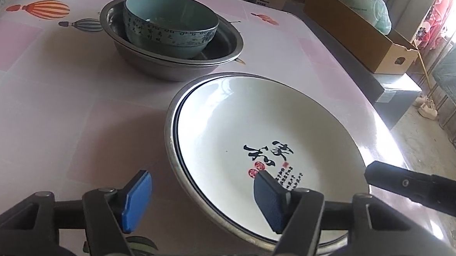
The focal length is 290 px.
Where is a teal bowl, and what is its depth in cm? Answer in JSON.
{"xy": [164, 15], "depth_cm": 36.5}
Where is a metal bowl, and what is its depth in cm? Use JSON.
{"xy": [151, 66], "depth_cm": 29.1}
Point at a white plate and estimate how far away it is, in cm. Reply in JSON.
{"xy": [230, 125], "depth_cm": 26.8}
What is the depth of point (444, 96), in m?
1.747
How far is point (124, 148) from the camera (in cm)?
23.5
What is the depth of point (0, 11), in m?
0.322
